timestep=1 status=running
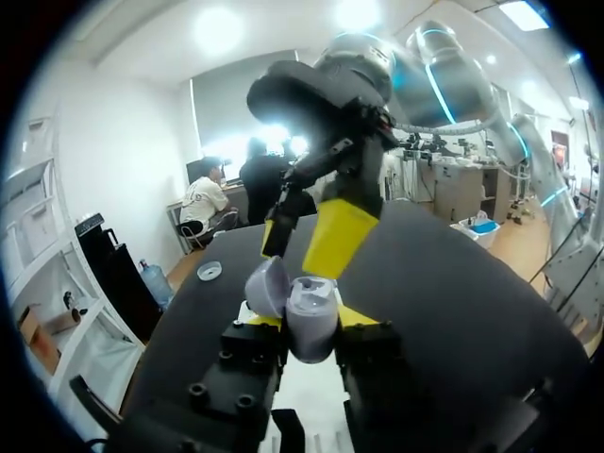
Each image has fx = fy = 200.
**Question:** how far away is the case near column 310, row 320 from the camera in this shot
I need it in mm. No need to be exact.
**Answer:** 78 mm

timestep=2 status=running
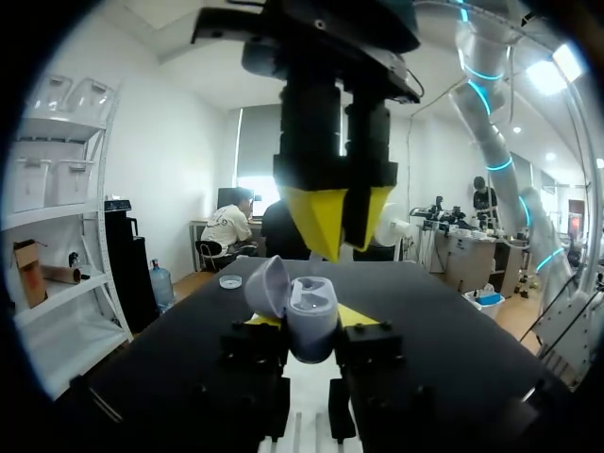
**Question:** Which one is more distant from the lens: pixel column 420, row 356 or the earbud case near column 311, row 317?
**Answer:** Pixel column 420, row 356

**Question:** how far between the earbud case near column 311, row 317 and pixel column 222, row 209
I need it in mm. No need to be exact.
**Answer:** 1966 mm

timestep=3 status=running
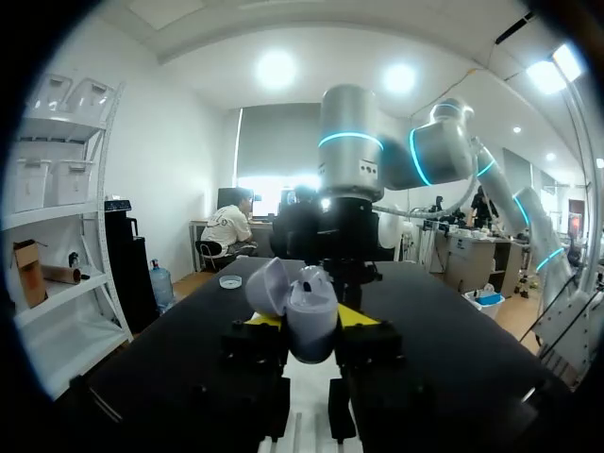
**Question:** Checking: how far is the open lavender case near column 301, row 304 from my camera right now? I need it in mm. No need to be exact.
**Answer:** 87 mm

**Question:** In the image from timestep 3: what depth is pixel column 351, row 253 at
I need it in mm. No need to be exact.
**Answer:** 238 mm

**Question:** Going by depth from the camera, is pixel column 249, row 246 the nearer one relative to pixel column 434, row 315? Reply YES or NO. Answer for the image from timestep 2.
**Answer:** NO

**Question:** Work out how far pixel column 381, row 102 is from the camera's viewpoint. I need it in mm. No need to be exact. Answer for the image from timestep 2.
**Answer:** 85 mm

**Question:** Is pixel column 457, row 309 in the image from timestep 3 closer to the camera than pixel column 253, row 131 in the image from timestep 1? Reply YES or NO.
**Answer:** YES

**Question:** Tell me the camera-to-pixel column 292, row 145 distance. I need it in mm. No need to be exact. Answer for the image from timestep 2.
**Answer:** 68 mm

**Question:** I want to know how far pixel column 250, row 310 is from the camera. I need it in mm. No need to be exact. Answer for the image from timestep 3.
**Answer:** 357 mm

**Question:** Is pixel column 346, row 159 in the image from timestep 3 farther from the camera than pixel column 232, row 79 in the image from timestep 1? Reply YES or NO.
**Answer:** NO

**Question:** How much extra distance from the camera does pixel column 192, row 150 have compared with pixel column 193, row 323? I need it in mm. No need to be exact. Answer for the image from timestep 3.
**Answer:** 1766 mm

